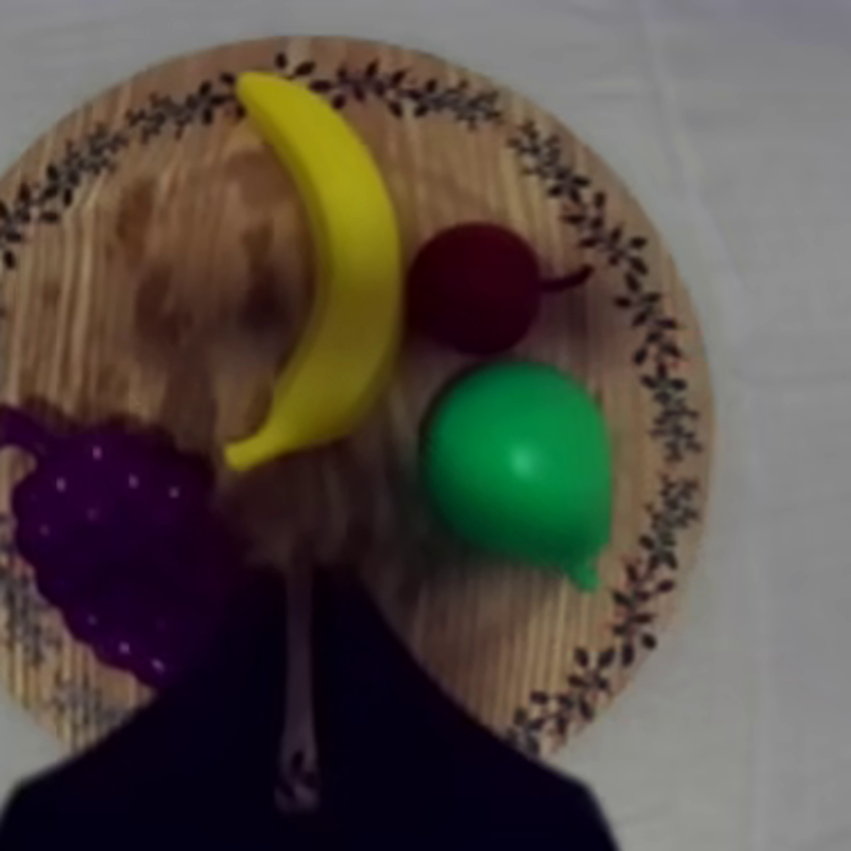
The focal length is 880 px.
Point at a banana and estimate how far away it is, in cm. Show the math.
Location: (333, 379)
Endpoints: (311, 447), (322, 100)
Size in the image = sqrt((322 - 311)^2 + (447 - 100)^2) = 347 px
True size: about 12.5 cm
Distance = focal length * true size / size in the image = 880 * 12.5 / 347 = 31.7 cm
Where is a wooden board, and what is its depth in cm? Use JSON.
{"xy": [123, 297], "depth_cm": 32.3}
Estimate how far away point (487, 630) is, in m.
0.319
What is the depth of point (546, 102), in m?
0.343
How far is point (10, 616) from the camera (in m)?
0.302
